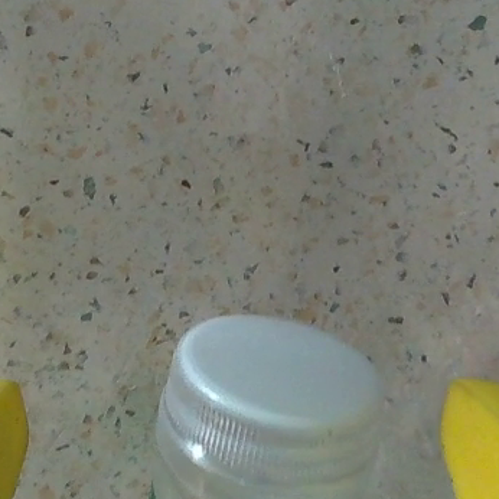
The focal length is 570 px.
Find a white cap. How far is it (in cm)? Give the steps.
Position in the image: (268, 401)
Edges: (161, 405), (376, 436)
Span in the image = √((376 - 161)² + (436 - 405)²) = 217 px
True span ≈ 3.8 cm
Distance from the camera = focal length × true span / span in the image = 570 × 3.8 / 217 = 10.0 cm
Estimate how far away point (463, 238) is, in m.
0.140
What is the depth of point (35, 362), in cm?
12.5
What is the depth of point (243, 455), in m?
0.089
